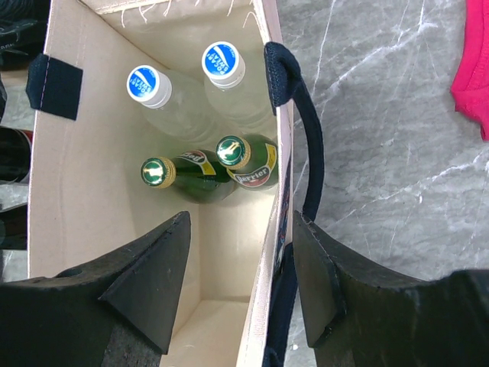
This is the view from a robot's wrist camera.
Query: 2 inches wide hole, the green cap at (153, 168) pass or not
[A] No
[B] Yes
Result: B
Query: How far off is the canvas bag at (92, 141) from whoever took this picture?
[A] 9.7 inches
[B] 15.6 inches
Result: A
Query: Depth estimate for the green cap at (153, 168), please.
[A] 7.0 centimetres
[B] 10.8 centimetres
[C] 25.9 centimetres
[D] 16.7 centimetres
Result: C
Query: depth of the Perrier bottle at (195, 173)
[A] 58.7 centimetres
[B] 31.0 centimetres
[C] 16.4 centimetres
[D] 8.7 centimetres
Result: B
